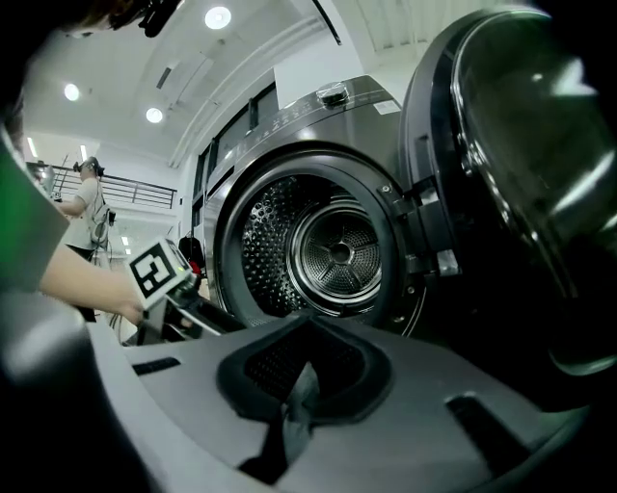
### what depth is point [357, 240] at
Give it in m.
0.659

### Give me the direct distance from point [186, 303] to point [393, 164]. Give it in m.
0.341

### Does point [374, 276] fall at a range of less than 0.2 meters from the camera?
No

### From where this photo was taken, how far away is point [393, 164], in m?
0.172

### Tell me how far it is between point [374, 276] and point [308, 131]. Give it in m.
0.597

### Less than 0.1 meters from the camera: is that where point [339, 136] is?
No

### Let me know the depth of point [384, 318]. Give it in m.
0.183

### Guess how far point [186, 303] is from the lens. Give it in m.
0.151

